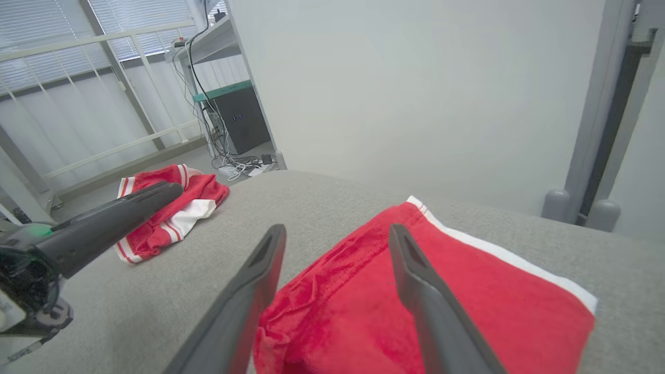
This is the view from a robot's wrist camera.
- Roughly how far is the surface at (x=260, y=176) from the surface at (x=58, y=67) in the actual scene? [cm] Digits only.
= 258
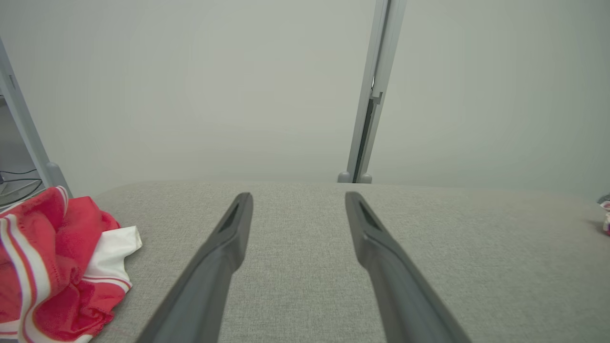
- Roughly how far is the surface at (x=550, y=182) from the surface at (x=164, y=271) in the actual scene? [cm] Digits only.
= 126
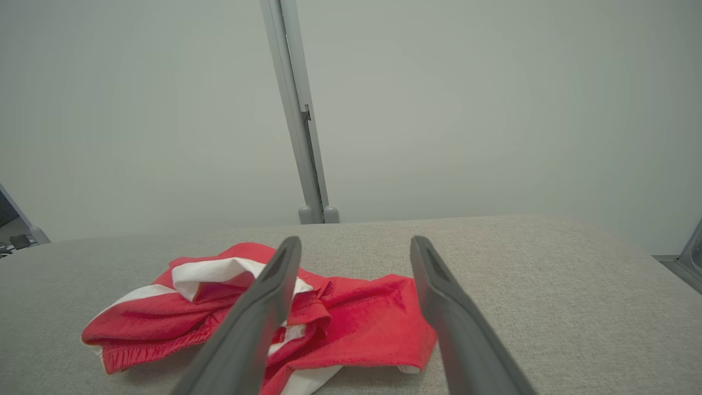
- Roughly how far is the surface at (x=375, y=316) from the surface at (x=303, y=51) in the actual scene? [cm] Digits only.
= 58
